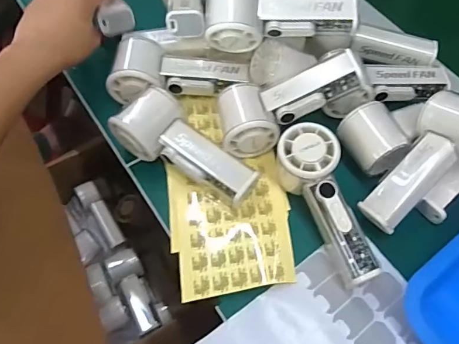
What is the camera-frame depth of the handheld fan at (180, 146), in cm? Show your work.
Edge pixels: (130, 103), (238, 202)
Actual span across the view ≈ 14.6 cm
Span in pixels = sqrt((238 - 130)^2 + (202 - 103)^2) = 147 px
Focal length ≈ 400 px
Distance from the camera = focal length * actual span / span in pixels = 400 * 14.6 / 147 = 39.7 cm
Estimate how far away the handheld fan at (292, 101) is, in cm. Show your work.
Edge pixels: (222, 136), (363, 64)
Actual span across the view ≈ 16.5 cm
Span in pixels = sqrt((363 - 222)^2 + (136 - 64)^2) = 158 px
Distance from the camera = focal length * actual span / span in pixels = 400 * 16.5 / 158 = 41.8 cm
